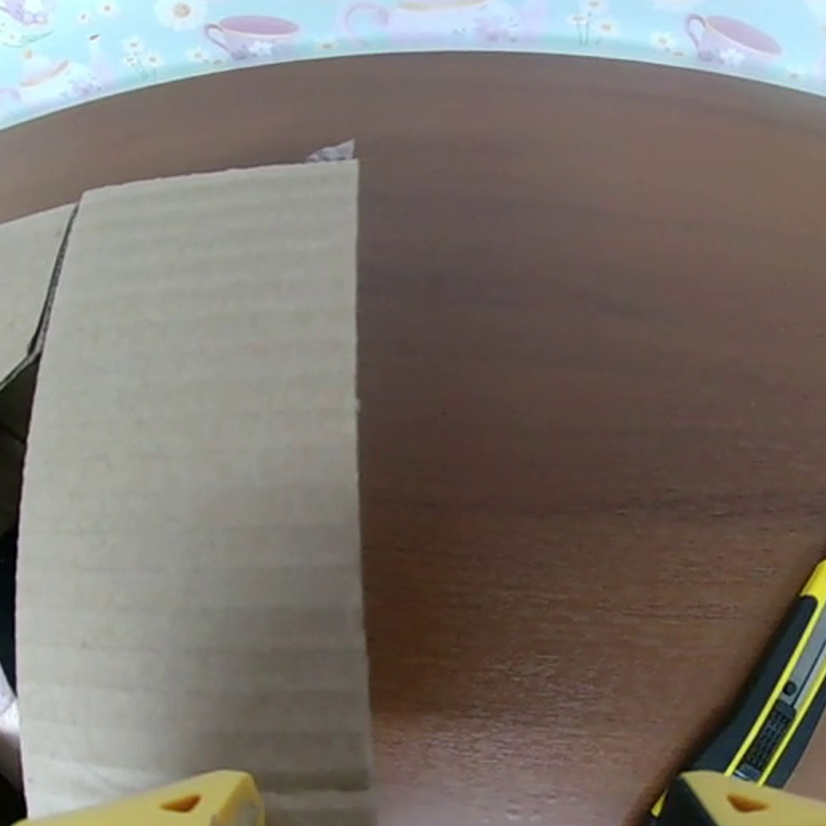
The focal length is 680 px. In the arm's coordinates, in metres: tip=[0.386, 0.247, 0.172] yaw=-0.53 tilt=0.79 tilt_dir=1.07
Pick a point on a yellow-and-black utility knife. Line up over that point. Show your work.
Yellow-and-black utility knife: pixel (759, 748)
Spot straight below the gripper: (496, 723)
Offset right in the picture ≈ 0.099 m
Offset up in the picture ≈ -0.016 m
Picture right, in the arm's axes = (cos(yaw), sin(yaw)) = (cos(-0.53), sin(-0.53)) = (0.863, -0.506)
Picture up, in the arm's axes = (-sin(yaw), cos(yaw)) = (0.506, 0.863)
Move = offset right × picture right + offset up × picture up = 0.099 × (0.863, -0.506) + (-0.016) × (0.506, 0.863) = (0.077, -0.064) m
New position = tip + move = (0.386, 0.247) + (0.077, -0.064) = (0.463, 0.183) m
Length of the move = √(0.077² + (-0.064)²) = 0.100 m
Already lined up (within 0.02 m)? 0.100 ≥ 0.02, so no
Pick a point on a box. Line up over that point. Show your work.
Box: pixel (167, 320)
Spot straight below the gripper: (496, 723)
Offset right in the picture ≈ -0.057 m
Offset up in the picture ≈ 0.080 m
Picture right, in the arm's axes = (cos(yaw), sin(yaw)) = (cos(-0.53), sin(-0.53)) = (0.863, -0.506)
Picture up, in the arm's axes = (-sin(yaw), cos(yaw)) = (0.506, 0.863)
Move = offset right × picture right + offset up × picture up = -0.057 × (0.863, -0.506) + 0.080 × (0.506, 0.863) = (-0.009, 0.098) m
New position = tip + move = (0.386, 0.247) + (-0.009, 0.098) = (0.377, 0.345) m
Length of the move = √((-0.009)² + 0.098²) = 0.098 m
Already lined up (within 0.02 m)? 0.098 ≥ 0.02, so no
